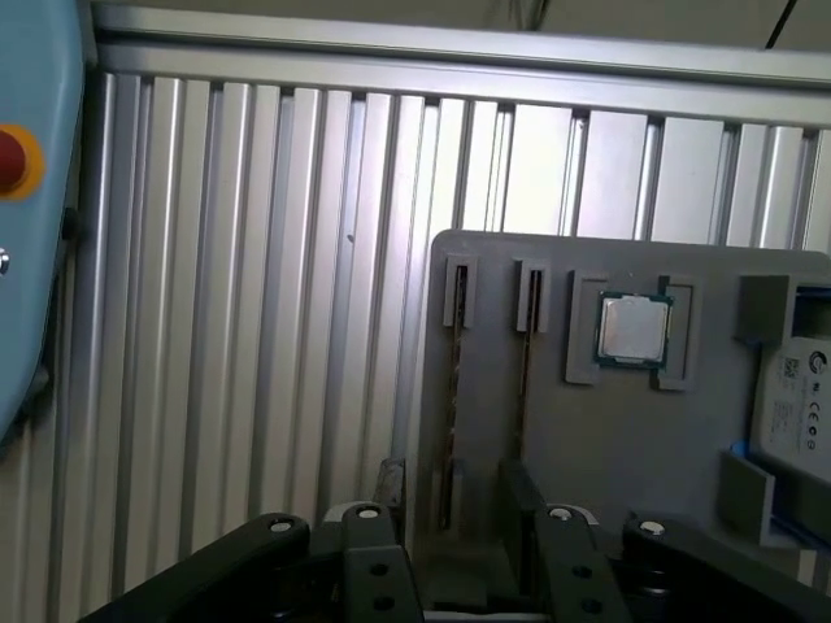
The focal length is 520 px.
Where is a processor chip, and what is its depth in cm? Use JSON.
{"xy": [632, 327], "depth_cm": 25.6}
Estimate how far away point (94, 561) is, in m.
0.30
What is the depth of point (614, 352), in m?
0.26
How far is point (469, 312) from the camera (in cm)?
26.4
